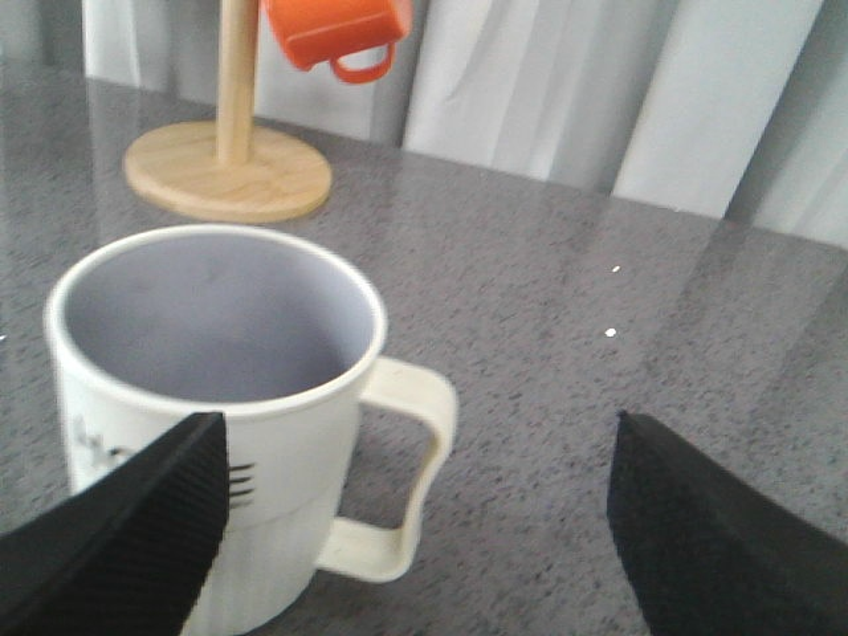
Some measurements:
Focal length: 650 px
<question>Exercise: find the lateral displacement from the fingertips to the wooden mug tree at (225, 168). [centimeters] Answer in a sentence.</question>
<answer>The side offset from the fingertips to the wooden mug tree at (225, 168) works out to 13.3 cm to the left.</answer>
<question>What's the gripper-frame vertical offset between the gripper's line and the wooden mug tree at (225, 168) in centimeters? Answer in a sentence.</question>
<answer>In the wrist view, the vertical jog that puts the tool tip in line with the wooden mug tree at (225, 168) is 0.2 cm up.</answer>
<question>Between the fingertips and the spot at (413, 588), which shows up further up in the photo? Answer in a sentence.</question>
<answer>In the photo, the fingertips appear further up.</answer>
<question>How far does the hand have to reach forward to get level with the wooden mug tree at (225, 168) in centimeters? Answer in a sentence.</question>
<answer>In the pointing direction, the distance still to close between the jaws and the wooden mug tree at (225, 168) is 33.6 cm.</answer>
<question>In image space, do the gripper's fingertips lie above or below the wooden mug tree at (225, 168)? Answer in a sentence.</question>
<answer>In the frame, the gripper's fingertips are below the wooden mug tree at (225, 168).</answer>
